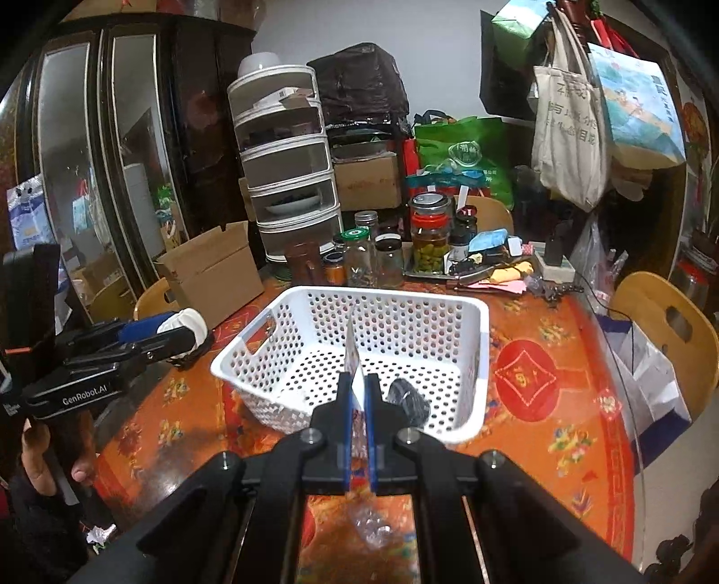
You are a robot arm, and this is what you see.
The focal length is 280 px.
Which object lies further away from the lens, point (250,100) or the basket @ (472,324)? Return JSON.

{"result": "point (250,100)"}

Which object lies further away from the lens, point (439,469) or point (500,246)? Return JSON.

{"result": "point (500,246)"}

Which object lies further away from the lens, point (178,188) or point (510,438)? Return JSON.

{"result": "point (178,188)"}

